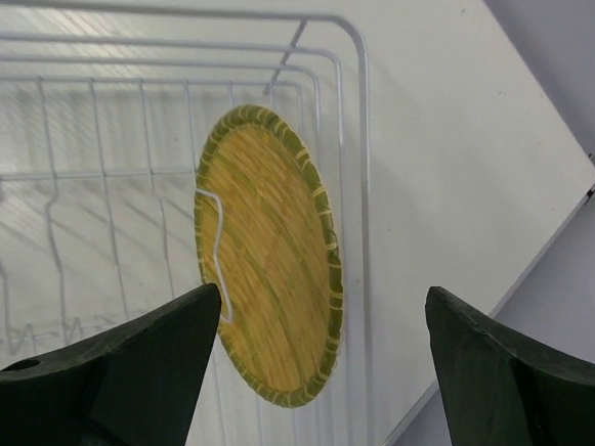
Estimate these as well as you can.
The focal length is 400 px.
Straight-line range from the fingertips to the woven plate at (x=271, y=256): 9.1cm.
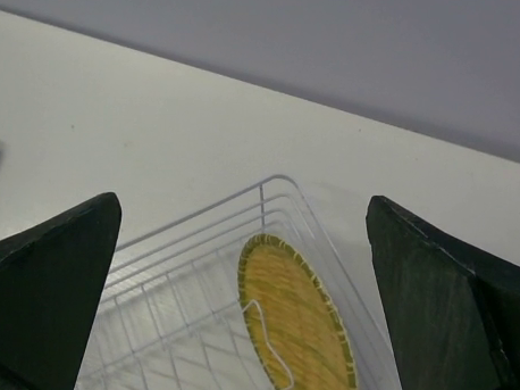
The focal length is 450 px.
Straight-line range from the fingertips to the round woven yellow plate at (x=299, y=332): 29.4cm.
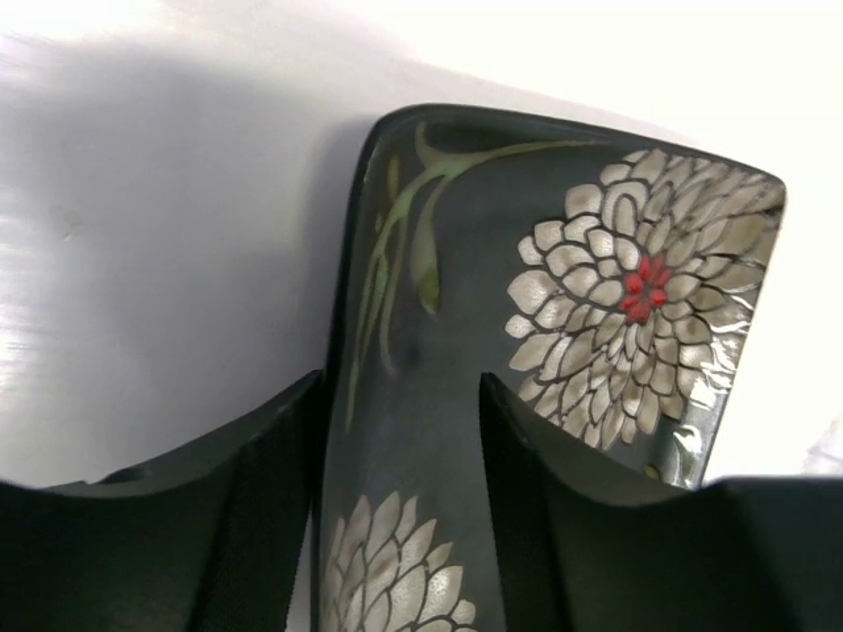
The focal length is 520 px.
Straight-line range from the fingertips to the plate at (x=593, y=291): 8.4cm.
